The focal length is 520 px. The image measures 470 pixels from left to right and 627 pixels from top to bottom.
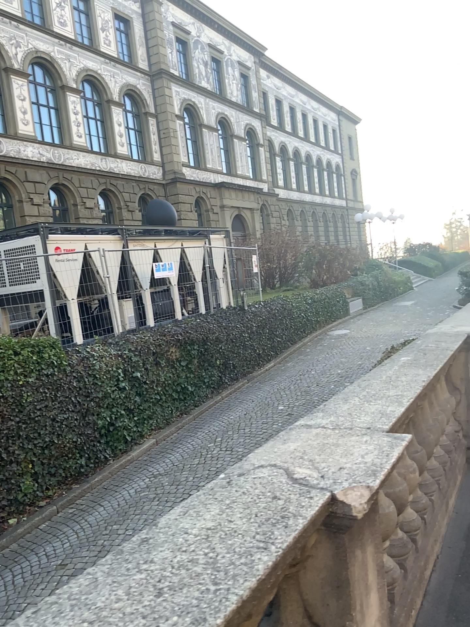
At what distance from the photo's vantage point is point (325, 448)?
157cm

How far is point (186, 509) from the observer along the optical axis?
1215 millimetres

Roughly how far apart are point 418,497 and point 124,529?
2179 mm

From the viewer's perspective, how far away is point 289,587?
1484 mm

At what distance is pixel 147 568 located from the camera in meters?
0.97

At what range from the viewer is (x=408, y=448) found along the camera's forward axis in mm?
2877

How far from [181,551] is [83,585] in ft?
0.62

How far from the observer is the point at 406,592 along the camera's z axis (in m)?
2.28

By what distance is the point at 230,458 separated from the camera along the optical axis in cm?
156

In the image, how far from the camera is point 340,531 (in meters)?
1.41

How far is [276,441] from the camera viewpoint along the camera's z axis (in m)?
1.67

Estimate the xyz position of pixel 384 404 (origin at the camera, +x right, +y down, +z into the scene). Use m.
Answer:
(0.60, 0.39, 2.05)

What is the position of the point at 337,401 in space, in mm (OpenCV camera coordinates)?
(422, 386, 2104)

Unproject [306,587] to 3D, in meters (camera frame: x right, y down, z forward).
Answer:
(0.20, 0.80, 1.47)
